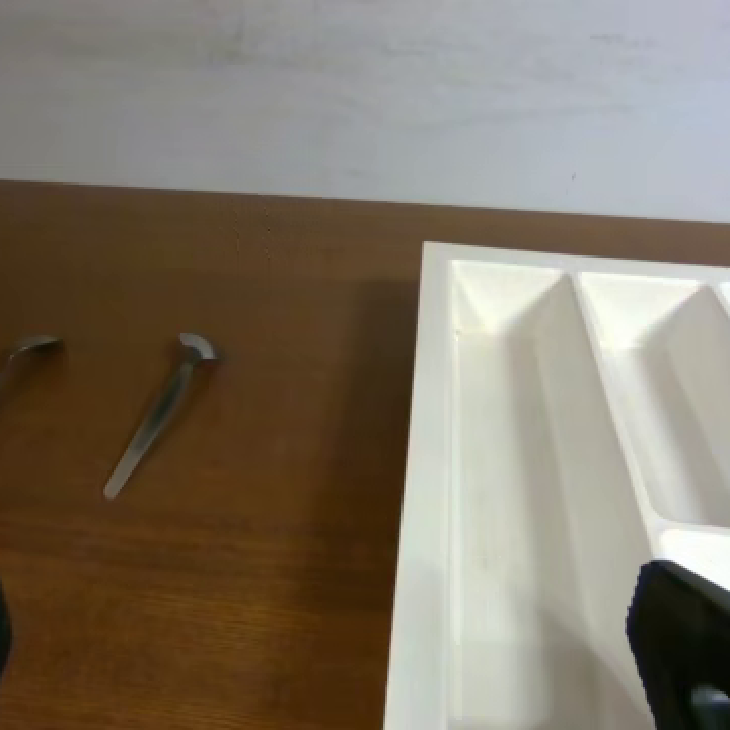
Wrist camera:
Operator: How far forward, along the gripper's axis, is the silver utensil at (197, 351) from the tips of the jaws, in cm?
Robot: 30.3 centimeters
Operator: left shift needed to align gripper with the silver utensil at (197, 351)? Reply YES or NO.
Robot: YES
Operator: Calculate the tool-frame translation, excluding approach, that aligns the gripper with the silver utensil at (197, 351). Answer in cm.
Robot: 8.0 centimeters to the left, 10.1 centimeters down
